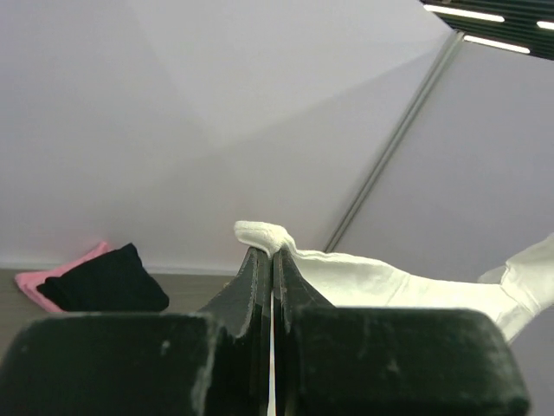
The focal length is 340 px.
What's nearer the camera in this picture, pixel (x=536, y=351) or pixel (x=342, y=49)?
pixel (x=536, y=351)

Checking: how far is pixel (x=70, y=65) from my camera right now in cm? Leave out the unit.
64.2

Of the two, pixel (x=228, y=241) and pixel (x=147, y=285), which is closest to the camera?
pixel (x=147, y=285)

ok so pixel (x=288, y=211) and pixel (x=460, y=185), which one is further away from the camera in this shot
pixel (x=288, y=211)

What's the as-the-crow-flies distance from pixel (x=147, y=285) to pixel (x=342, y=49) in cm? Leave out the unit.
77.3

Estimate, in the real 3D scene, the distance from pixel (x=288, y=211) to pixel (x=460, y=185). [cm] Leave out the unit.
50.6

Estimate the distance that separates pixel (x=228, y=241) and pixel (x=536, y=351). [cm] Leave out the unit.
80.8

